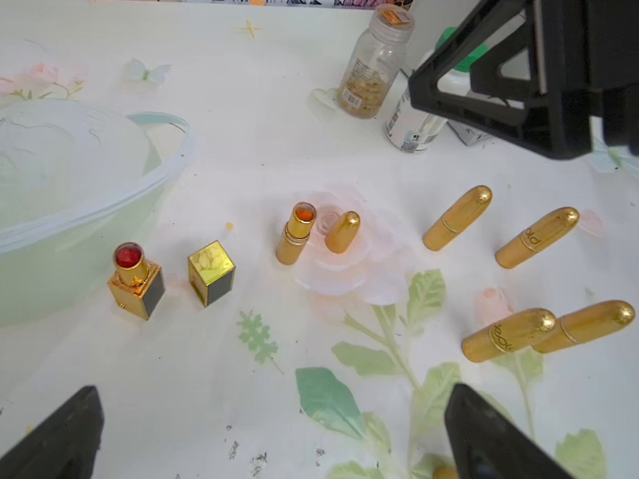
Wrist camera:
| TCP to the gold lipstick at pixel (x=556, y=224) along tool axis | 17 cm |
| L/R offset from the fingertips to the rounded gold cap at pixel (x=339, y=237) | 5 cm to the right |
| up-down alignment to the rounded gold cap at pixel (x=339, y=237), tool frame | 6 cm down |
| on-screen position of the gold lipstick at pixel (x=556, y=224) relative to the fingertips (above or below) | above |
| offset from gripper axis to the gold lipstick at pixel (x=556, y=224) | 21 cm to the right, 4 cm down |
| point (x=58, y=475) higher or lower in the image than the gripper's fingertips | lower |
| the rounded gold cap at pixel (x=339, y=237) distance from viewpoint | 28 cm |
